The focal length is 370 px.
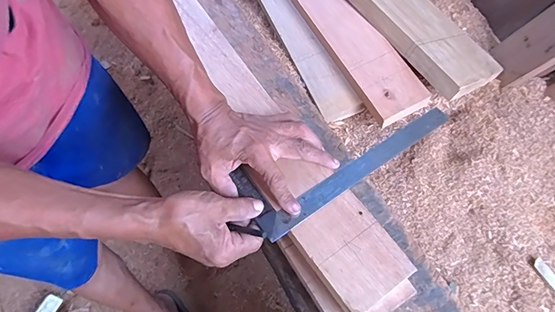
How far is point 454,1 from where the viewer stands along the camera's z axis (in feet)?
2.855

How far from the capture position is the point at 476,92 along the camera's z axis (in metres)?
0.772

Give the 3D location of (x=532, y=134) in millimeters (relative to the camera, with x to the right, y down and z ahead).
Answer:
(509, -44, 703)

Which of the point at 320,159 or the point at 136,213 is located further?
the point at 320,159

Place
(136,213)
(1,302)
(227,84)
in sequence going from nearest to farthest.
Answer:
(136,213) → (227,84) → (1,302)

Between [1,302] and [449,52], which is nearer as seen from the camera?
[449,52]

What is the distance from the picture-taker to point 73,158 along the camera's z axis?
0.623m

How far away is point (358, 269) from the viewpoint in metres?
0.405

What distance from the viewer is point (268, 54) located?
0.659m

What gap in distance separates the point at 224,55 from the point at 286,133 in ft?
0.592

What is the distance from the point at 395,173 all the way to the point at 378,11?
327 mm

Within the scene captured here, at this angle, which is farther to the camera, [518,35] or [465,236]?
[518,35]

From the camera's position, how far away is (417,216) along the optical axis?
66.1 cm

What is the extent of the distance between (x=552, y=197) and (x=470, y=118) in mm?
229

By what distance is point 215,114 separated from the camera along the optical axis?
1.452 feet

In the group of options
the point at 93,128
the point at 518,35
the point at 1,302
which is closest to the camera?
the point at 93,128

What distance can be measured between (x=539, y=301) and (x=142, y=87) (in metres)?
1.349

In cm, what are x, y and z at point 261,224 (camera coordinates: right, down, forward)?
(-1.8, 8.0, 43.2)

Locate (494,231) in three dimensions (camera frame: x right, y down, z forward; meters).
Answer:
(0.403, 0.140, 0.651)

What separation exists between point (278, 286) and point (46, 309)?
61.2 cm

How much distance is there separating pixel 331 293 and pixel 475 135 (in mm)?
482

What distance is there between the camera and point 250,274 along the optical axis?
106.3 cm

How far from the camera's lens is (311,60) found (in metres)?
0.790
